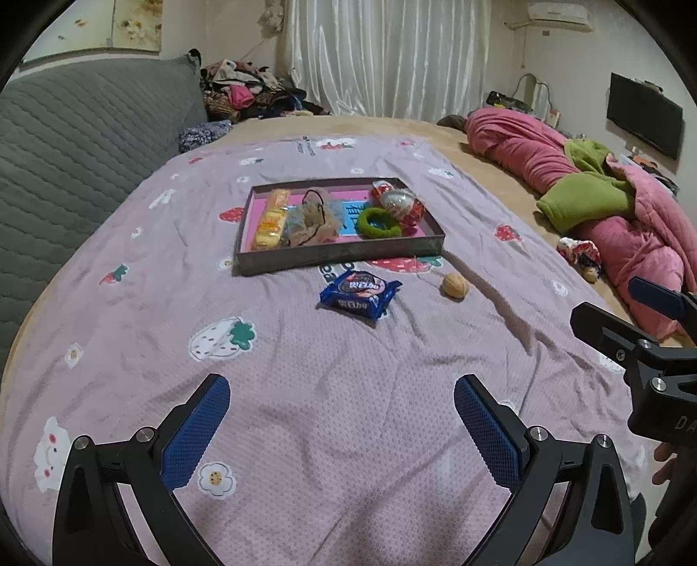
Tell me how far into the scene the lilac strawberry-print blanket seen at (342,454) sits, measured from the camera. Answer in inches. Roughly is fine. Answer in a sentence.
The lilac strawberry-print blanket appears at a camera distance of 7 inches.
gripper aperture needed for the blue cookie packet in inches? Roughly is fine. Answer in a sentence.
The estimated width of the blue cookie packet is 3 inches.
Find the distance between the blue cookie packet and the camera. Answer in inches. Roughly is fine. Answer in a sentence.
The blue cookie packet is at a depth of 11 inches.
